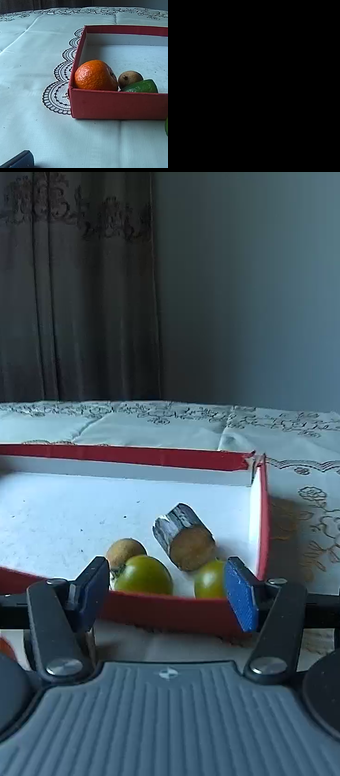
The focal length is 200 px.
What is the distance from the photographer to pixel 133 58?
289 millimetres

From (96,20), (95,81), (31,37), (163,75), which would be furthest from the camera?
(96,20)

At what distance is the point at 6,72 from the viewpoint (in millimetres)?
277

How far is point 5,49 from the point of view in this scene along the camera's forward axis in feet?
1.15

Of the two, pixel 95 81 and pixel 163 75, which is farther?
pixel 163 75

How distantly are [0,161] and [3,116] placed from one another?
5.8cm

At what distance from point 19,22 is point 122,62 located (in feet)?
1.10

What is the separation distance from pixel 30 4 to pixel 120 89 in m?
0.80

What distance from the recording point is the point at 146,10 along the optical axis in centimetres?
57.7

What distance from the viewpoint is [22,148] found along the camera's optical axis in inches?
6.40

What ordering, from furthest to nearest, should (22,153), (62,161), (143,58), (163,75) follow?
1. (143,58)
2. (163,75)
3. (62,161)
4. (22,153)

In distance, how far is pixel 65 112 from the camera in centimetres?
20.1

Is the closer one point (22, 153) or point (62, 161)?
point (22, 153)

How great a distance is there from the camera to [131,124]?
182 mm

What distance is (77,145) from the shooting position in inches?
6.45

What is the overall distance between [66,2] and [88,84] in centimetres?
112.0

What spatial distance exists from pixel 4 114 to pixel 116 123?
11.4 cm

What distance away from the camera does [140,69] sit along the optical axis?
261 mm

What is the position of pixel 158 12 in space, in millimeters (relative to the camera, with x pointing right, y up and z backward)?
(217, 220, -565)

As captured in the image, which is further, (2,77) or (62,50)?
(62,50)

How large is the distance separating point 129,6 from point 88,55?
1.04 m

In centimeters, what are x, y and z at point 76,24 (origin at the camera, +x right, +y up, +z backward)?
(-1.8, 13.5, -45.2)

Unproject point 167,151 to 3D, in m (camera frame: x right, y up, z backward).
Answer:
(0.069, -0.054, -0.152)
